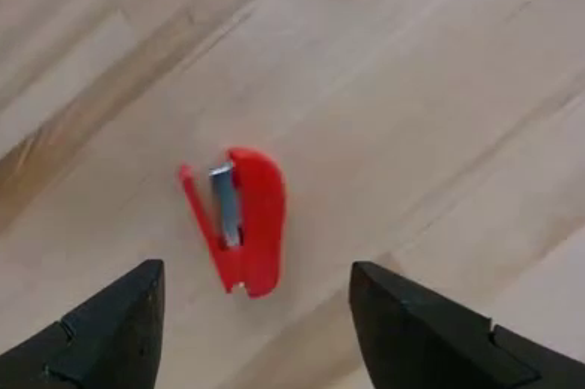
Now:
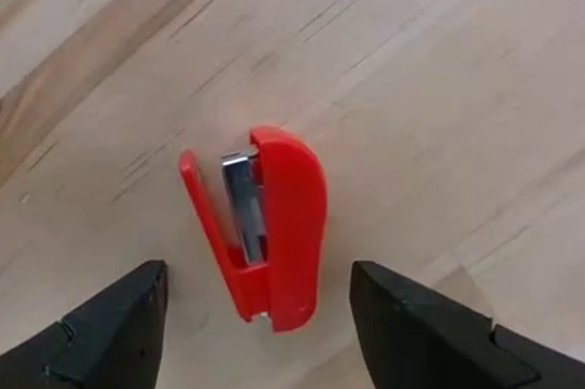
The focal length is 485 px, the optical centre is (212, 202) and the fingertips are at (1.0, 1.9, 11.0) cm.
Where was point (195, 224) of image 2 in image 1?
[189, 218]
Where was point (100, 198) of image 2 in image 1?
[116, 200]
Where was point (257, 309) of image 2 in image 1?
[236, 281]
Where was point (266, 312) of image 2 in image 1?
[243, 283]
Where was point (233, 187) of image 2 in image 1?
[218, 191]
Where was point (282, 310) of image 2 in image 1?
[255, 281]
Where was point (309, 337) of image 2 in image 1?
[277, 306]
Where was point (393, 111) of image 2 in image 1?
[337, 131]
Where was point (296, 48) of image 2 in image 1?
[265, 86]
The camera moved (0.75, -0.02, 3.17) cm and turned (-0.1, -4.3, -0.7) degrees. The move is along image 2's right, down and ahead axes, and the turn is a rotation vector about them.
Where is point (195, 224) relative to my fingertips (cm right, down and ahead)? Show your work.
Same point in image 1: (189, 218)
Lens distortion: small
Corrected for the turn = (189, 218) rotated by (0.1, 4.3, 0.7) degrees = (225, 217)
Disparity in x = 225 - 195 = 30 px
Pixels from centre = 225 - 212 = 13 px
Depth = (focal length * move right - pixels from centre * move ahead) / disparity = (485 * 0.75 - 13 * 3.17) / 30 = (363.75 - 41.21) / 30 = 322.54 / 30 = 10.8 cm
Right of the camera = (x - centre x) * depth / focal length = (195 - 212) * 10.8 / 485 = -0.4 cm
Down from the camera = (y - centre y) * depth / focal length = (224 - 202) * 10.8 / 485 = 0.5 cm
Offset = (right, down, depth) - fingertips = (-0.4, 0.5, 10.8) - (1.0, 1.9, 11.0) = (-1.4, -1.4, -0.2) cm
Would closing now pinch that exact spot? maybe
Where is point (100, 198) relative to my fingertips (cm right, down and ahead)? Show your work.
Same point in image 1: (116, 200)
Lens distortion: small
Corrected for the turn = (116, 200) rotated by (0.1, 4.3, 0.7) degrees = (153, 198)
Disparity in x = 153 - 100 = 53 px
Pixels from centre = 153 - 212 = -59 px
Depth = (focal length * move right - pixels from centre * move ahead) / disparity = (485 * 0.75 - (-59) * 3.17) / 53 = (363.75 - (-187.03)) / 53 = 550.78 / 53 = 10.4 cm
Right of the camera = (x - centre x) * depth / focal length = (100 - 212) * 10.4 / 485 = -2.4 cm
Down from the camera = (y - centre y) * depth / focal length = (198 - 202) * 10.4 / 485 = -0.1 cm
Offset = (right, down, depth) - fingertips = (-2.4, -0.1, 10.4) - (1.0, 1.9, 11.0) = (-3.4, -2.0, -0.6) cm
Would closing now pinch that exact spot? no
